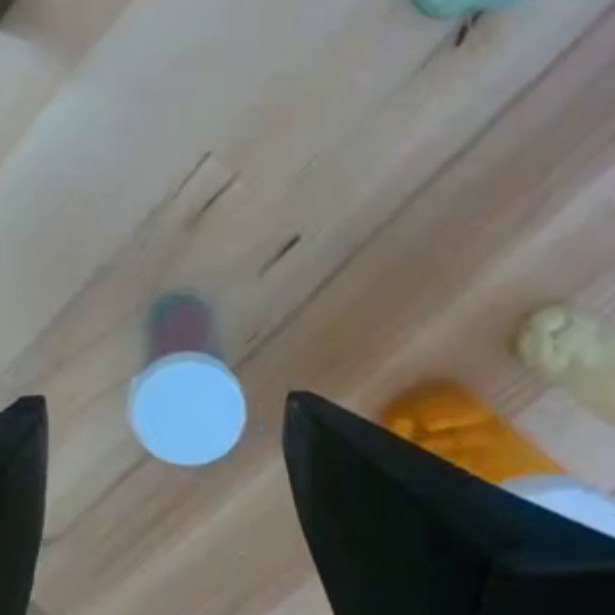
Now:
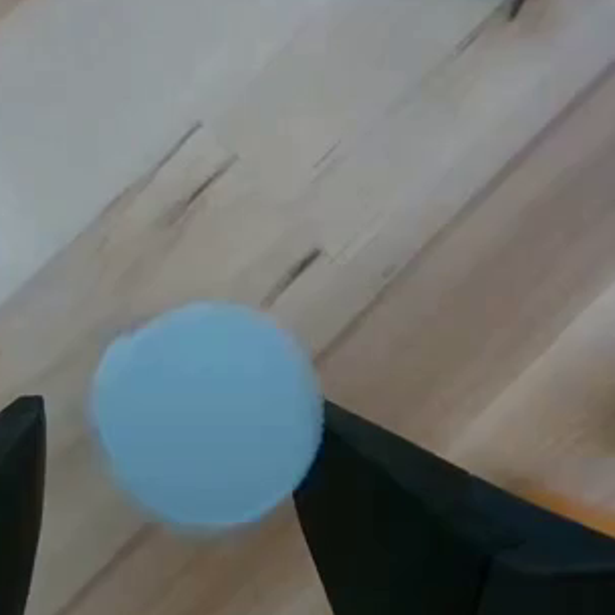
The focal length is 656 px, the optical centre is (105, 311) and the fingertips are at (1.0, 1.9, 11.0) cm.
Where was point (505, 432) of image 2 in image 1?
[430, 350]
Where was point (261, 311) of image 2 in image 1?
[257, 278]
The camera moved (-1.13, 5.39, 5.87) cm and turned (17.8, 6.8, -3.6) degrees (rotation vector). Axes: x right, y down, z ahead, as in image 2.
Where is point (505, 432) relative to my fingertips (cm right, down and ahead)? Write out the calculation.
Match in image 1: (430, 350)
Lens distortion: small
Without the rotation = (430, 350) rotated by (-17.8, -6.8, 3.6) degrees = (348, 577)
Disparity in x = 348 - 505 = -157 px
Pixels from centre = 348 - 105 = 243 px
Depth = (focal length * move right - pixels from centre * move ahead) / disparity = (656 * (-1.13) - 243 * 5.87) / (-157) = (-741.28 - 1426.41) / (-157) = -2167.69 / (-157) = 13.8 cm
Right of the camera = (x - centre x) * depth / focal length = (505 - 105) * 13.8 / 656 = 8.4 cm
Down from the camera = (y - centre y) * depth / focal length = (432 - 311) * 13.8 / 656 = 2.5 cm
From the fingertips = (right, down, depth) - fingertips = (8.4, 2.5, 13.8) - (1.0, 1.9, 11.0) = (7.4, 0.6, 2.8) cm
Would closing now pinch that exact spot? no
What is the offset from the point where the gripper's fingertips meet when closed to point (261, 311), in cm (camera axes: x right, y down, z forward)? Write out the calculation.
Match in image 1: (257, 278)
Lens distortion: small
Without the rotation = (257, 278) rotated by (-17.8, -6.8, 3.6) degrees = (175, 492)
Disparity in y = 492 - 311 = 181 px
Pixels from centre = 492 - 311 = 181 px
Depth = (focal length * move down - pixels from centre * move ahead) / disparity = (656 * 5.39 - 181 * 5.87) / 181 = (3535.84 - 1062.47) / 181 = 2473.37 / 181 = 13.7 cm
Right of the camera = (x - centre x) * depth / focal length = (261 - 105) * 13.7 / 656 = 3.3 cm
Down from the camera = (y - centre y) * depth / focal length = (311 - 311) * 13.7 / 656 = 0.0 cm
From the fingertips = (right, down, depth) - fingertips = (3.3, 0.0, 13.7) - (1.0, 1.9, 11.0) = (2.3, -1.9, 2.7) cm
Would closing now pinch that exact spot? no
